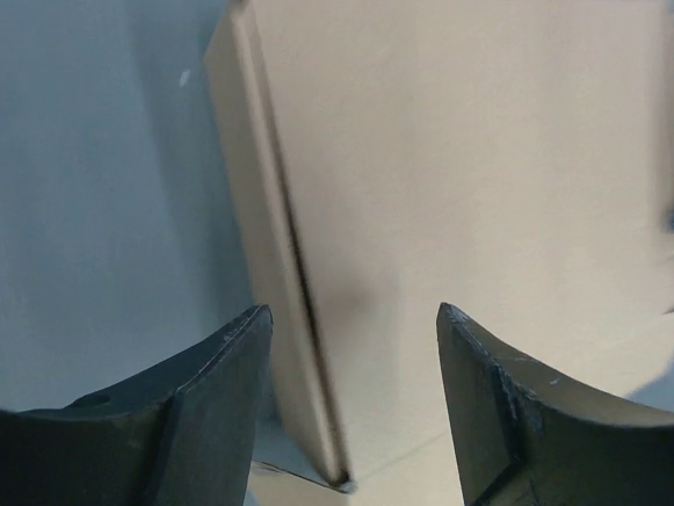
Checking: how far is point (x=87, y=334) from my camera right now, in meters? Somewhere near 0.190 m.
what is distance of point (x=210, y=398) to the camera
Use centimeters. About 9.1 cm.
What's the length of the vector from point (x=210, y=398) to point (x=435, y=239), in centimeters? That's roughly 11.9 cm.
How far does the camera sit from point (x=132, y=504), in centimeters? The camera is 6.5 cm from point (x=132, y=504).
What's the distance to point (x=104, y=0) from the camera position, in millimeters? 186 mm or so.
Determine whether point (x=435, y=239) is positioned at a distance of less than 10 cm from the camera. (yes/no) No.
